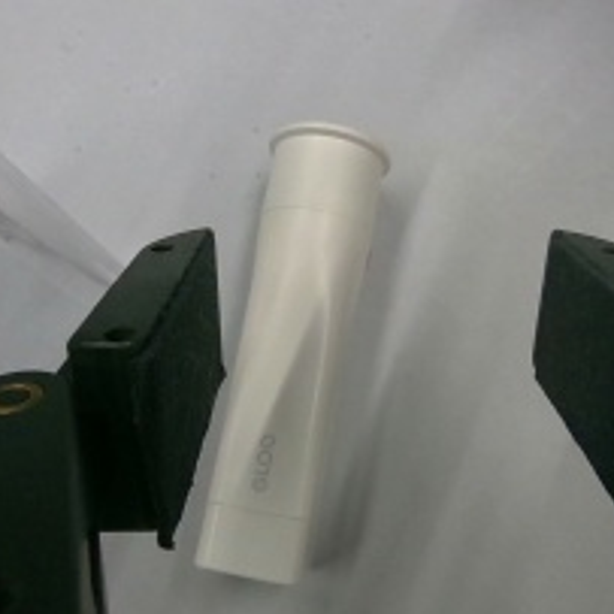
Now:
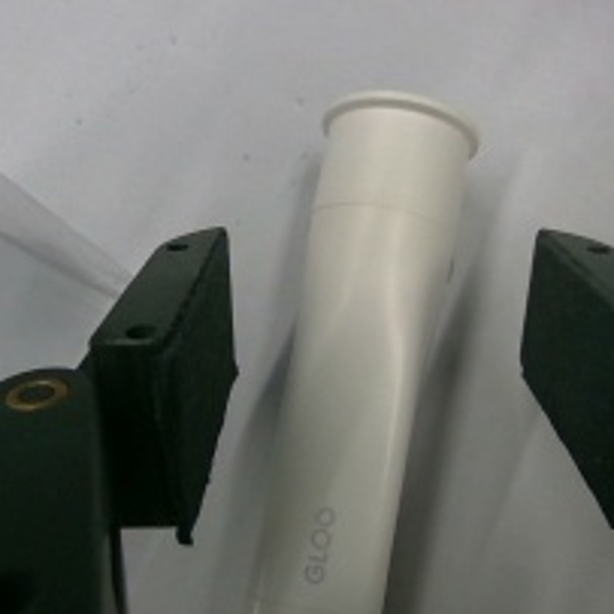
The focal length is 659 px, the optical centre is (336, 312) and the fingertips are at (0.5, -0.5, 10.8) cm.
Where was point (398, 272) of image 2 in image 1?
[323, 260]
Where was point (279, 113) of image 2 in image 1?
[239, 140]
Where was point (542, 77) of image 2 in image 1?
[447, 110]
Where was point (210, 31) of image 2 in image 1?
[183, 75]
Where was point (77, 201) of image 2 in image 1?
[79, 209]
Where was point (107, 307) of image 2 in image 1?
[90, 307]
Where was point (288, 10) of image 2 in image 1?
[246, 58]
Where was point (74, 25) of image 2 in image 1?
[75, 71]
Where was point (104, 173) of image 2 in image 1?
[100, 187]
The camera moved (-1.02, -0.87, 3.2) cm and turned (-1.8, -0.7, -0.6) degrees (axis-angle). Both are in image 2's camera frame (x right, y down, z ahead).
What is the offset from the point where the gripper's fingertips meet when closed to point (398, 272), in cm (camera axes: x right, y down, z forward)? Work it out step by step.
Same point in image 1: (323, 260)
Lens distortion: small
Without the rotation = (323, 260) rotated by (1.8, 0.7, 0.6) degrees = (332, 239)
Parallax in x = 332 - 398 = -66 px
Pixels from centre = 332 - 336 = -4 px
Depth = (focal length * move right - pixels from centre * move ahead) / parallax = (659 * (-1.02) - (-4) * 3.2) / (-66) = (-672.18 - (-12.8)) / (-66) = -659.38 / (-66) = 10.0 cm
Right of the camera = (x - centre x) * depth / focal length = (398 - 336) * 10.0 / 659 = 0.9 cm
Down from the camera = (y - centre y) * depth / focal length = (272 - 312) * 10.0 / 659 = -0.6 cm
Offset = (right, down, depth) - fingertips = (0.9, -0.6, 10.0) - (0.5, -0.5, 10.8) = (0.4, -0.1, -0.8) cm
Would closing now pinch that exact spot? yes
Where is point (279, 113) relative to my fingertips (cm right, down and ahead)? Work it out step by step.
Same point in image 1: (239, 140)
Lens distortion: small
Without the rotation = (239, 140) rotated by (1.8, 0.7, 0.6) degrees = (248, 117)
Parallax in x = 248 - 279 = -31 px
Pixels from centre = 248 - 336 = -88 px
Depth = (focal length * move right - pixels from centre * move ahead) / parallax = (659 * (-1.02) - (-88) * 3.2) / (-31) = (-672.18 - (-281.6)) / (-31) = -390.58 / (-31) = 12.6 cm
Right of the camera = (x - centre x) * depth / focal length = (279 - 336) * 12.6 / 659 = -1.1 cm
Down from the camera = (y - centre y) * depth / focal length = (113 - 312) * 12.6 / 659 = -3.8 cm
Offset = (right, down, depth) - fingertips = (-1.1, -3.8, 12.6) - (0.5, -0.5, 10.8) = (-1.6, -3.3, 1.8) cm
Would closing now pinch that exact spot? no
